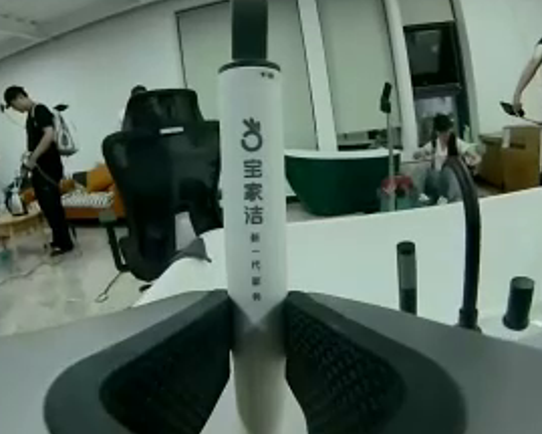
how far point (53,229) from the bathtub located at (522,239)
Report lengths in metres. Round it. 3.3 metres
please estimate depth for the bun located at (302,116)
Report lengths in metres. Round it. not visible
